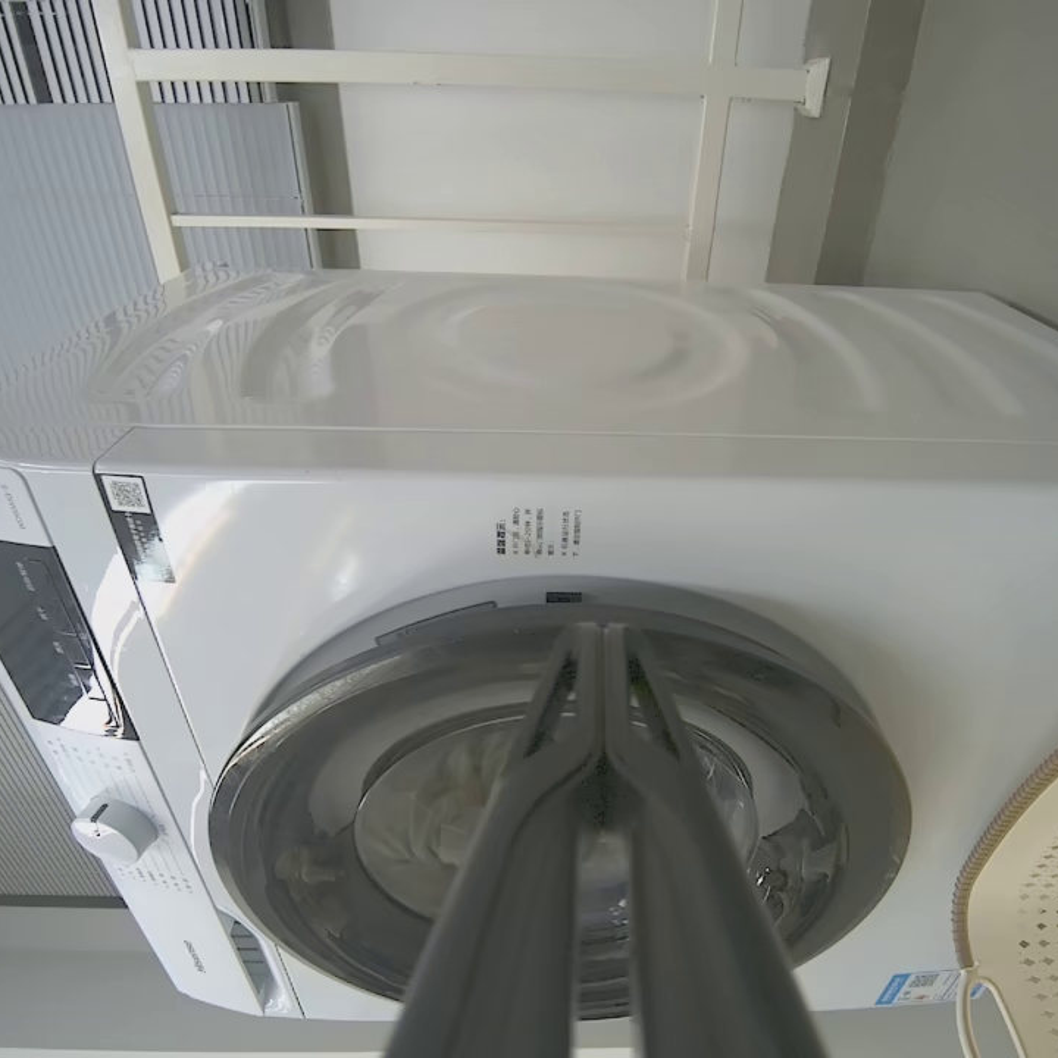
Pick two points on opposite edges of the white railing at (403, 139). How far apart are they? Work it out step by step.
Real size: about 75.8 cm
Edges: (124, 139), (725, 139)
Size in the image = 725 - 124 = 601 px
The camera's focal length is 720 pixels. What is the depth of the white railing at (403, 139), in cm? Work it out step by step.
Distance from the camera = focal length * real size / size in the image = 720 * 75.8 / 601 = 90.8 cm
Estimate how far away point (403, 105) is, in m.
0.969
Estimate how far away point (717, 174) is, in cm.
100.6
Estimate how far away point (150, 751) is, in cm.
42.6
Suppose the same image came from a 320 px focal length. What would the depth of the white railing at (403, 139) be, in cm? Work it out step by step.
Distance from the camera = focal length * real size / size in the image = 320 * 75.8 / 601 = 40.4 cm
